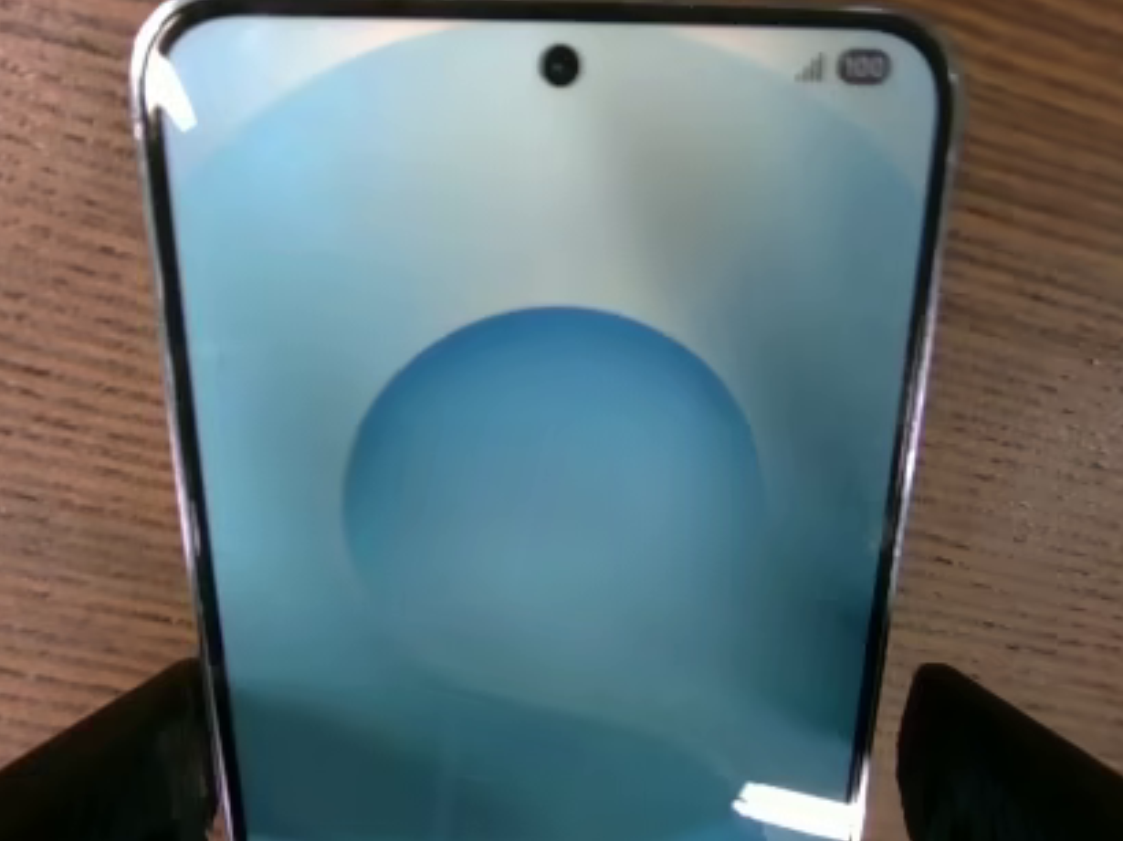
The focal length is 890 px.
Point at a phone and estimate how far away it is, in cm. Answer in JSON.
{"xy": [549, 217], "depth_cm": 7.6}
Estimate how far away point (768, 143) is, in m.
0.07
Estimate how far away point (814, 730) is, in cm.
9.3
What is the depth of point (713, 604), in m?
0.09
